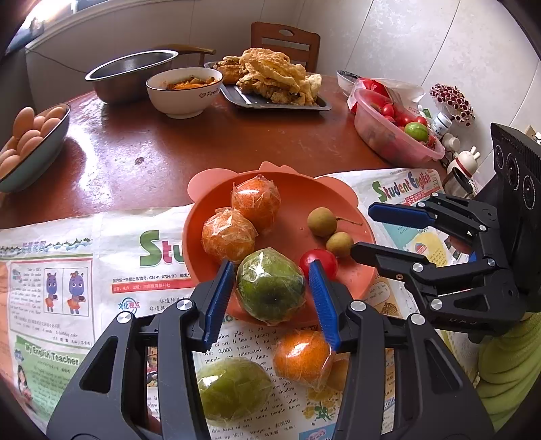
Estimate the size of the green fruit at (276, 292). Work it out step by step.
True size ≈ 4.1 cm
Endpoints: (242, 261), (296, 310)
Apparent size = √((296 - 242)² + (310 - 261)²) = 73 px
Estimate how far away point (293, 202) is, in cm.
19.9
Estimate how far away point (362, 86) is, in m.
0.35
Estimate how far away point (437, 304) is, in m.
0.07
